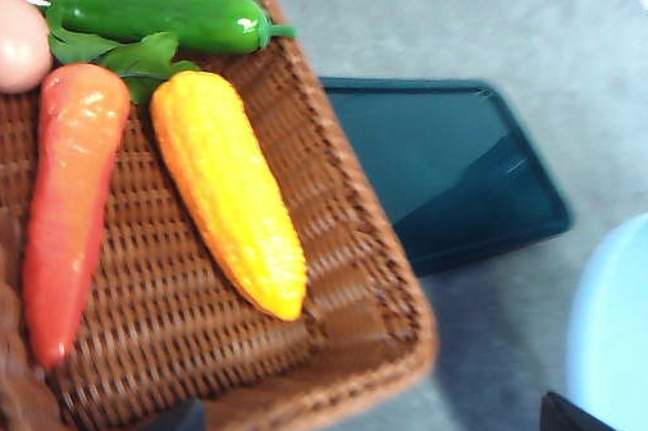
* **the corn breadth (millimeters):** 46
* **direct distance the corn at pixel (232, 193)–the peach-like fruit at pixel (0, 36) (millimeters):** 123
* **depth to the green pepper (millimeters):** 315
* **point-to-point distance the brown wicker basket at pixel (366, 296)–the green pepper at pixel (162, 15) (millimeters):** 187
